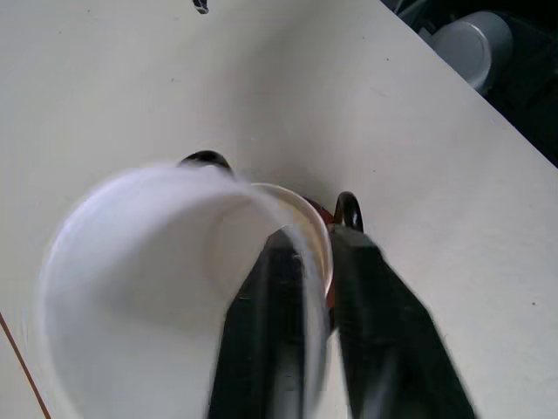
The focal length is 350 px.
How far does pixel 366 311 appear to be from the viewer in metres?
0.064

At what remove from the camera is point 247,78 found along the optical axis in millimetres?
277

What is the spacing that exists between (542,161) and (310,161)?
17.0cm

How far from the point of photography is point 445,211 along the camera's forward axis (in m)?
0.244

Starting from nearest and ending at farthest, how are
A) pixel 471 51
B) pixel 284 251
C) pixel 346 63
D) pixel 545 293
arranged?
1. pixel 284 251
2. pixel 545 293
3. pixel 346 63
4. pixel 471 51

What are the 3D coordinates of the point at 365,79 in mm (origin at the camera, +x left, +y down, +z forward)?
(-68, -103, 270)

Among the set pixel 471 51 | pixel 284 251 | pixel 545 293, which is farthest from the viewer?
pixel 471 51

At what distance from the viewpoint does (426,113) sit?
0.857 ft

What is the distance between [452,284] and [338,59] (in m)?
0.190

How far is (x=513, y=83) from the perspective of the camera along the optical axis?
356 millimetres

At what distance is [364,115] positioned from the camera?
263 mm

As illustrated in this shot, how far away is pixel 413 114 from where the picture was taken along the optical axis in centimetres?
26.1

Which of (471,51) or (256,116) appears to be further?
(471,51)

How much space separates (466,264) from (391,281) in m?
0.201

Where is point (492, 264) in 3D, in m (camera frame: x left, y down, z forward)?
(-0.148, 0.038, 0.236)

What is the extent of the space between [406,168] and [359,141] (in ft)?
0.130

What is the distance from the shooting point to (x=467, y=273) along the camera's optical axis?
23.6 cm

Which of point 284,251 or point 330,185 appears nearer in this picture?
point 284,251

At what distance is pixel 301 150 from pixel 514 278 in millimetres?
174

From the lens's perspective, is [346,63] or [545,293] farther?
[346,63]

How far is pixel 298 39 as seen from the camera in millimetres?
282

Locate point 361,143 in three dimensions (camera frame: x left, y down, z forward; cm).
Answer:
(-6.2, -5.0, 25.8)

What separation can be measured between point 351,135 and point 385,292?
0.687 ft
